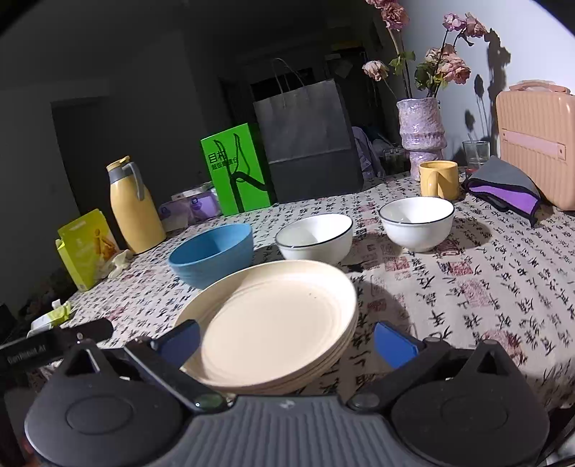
Seen from the camera, the spot at pixel 96,236 lies at a depth of 70.4 centimeters.
From the spot at pixel 96,236 to the spot at pixel 99,83 it is 355.2 centimeters.
Of the spot at pixel 257,138 and the spot at pixel 426,108, the one nearer the lens is the spot at pixel 426,108.
A straight line from the spot at pixel 257,138 to the spot at pixel 91,161 would be 329.4 centimeters long.
Looking through the camera, the spot at pixel 130,102 is about 258.5 centimeters away.
A string stretched from the spot at pixel 304,322 to the spot at pixel 130,102 would measure 375.2 centimeters.
The spot at pixel 304,322 has a depth from the camera of 28.7 centimeters.
Relative to the camera, the spot at pixel 99,83 sits at a depth of 238.9 centimeters.
